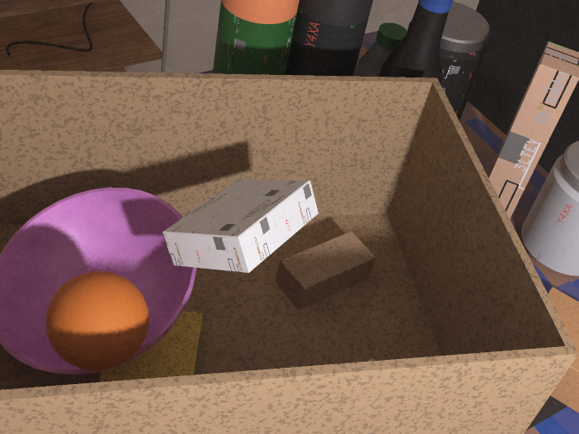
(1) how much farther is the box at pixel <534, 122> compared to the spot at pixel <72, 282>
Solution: About 20.1 cm
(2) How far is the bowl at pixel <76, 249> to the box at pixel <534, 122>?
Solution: About 42.5 cm
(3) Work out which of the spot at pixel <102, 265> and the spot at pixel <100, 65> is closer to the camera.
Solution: The spot at pixel <102, 265>
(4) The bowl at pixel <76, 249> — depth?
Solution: About 70.0 cm
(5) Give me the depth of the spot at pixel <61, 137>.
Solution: About 70.7 cm
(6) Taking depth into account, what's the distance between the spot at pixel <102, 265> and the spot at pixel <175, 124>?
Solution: About 13.5 cm
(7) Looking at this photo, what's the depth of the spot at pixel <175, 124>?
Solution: About 72.0 cm
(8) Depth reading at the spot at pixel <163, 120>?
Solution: About 71.4 cm
